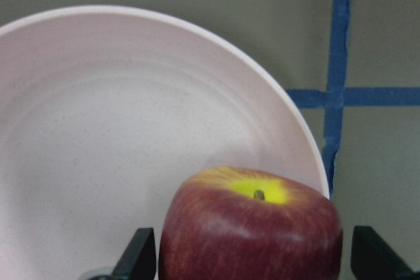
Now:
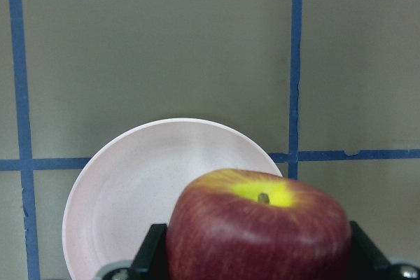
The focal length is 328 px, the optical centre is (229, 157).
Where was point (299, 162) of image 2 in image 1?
[345, 108]
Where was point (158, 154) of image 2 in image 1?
[80, 86]
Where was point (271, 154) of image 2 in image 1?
[295, 92]
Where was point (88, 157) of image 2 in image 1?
out of view
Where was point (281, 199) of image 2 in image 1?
moved
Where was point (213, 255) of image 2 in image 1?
moved
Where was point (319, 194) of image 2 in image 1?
moved
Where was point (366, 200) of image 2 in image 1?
out of view
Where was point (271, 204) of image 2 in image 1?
moved
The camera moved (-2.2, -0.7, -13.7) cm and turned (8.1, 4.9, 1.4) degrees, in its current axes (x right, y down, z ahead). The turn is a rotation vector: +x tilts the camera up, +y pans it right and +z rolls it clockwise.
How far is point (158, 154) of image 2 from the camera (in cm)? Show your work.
Same point in image 1: (80, 86)
Lens distortion: small
Without the rotation = (80, 86) rotated by (-8.1, -4.9, -1.4) degrees = (47, 135)
Disparity in x = 47 - 158 = -111 px
Pixels from centre = 47 - 229 = -182 px
Depth = (focal length × move right - pixels from centre × move ahead) / disparity = (328 × (-2.2) - (-182) × (-13.7)) / (-111) = (-721.6 - 2493.4) / (-111) = -3215 / (-111) = 29.0 cm
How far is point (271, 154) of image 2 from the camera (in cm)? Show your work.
Same point in image 1: (295, 92)
Lens distortion: small
Without the rotation = (295, 92) rotated by (-8.1, -4.9, -1.4) degrees = (264, 139)
Disparity in y = 139 - 154 = -15 px
Pixels from centre = 139 - 157 = -18 px
Depth = (focal length × move down - pixels from centre × move ahead) / disparity = (328 × (-0.7) - (-18) × (-13.7)) / (-15) = (-229.6 - 246.6) / (-15) = -476.2 / (-15) = 31.7 cm
